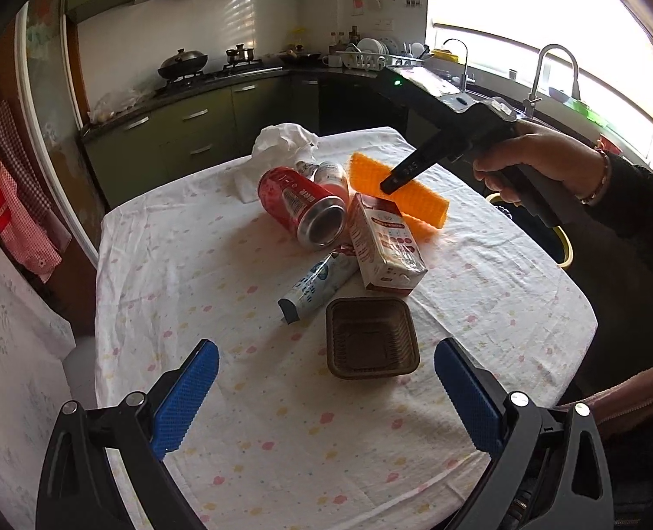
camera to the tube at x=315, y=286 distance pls Approximately 9.0 inches.
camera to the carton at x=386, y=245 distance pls Approximately 9.6 inches.
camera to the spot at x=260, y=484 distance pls Approximately 5.4 inches.
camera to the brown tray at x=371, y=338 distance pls Approximately 8.8 inches.
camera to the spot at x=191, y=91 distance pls Approximately 41.4 inches.
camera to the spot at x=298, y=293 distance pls Approximately 8.3 inches.
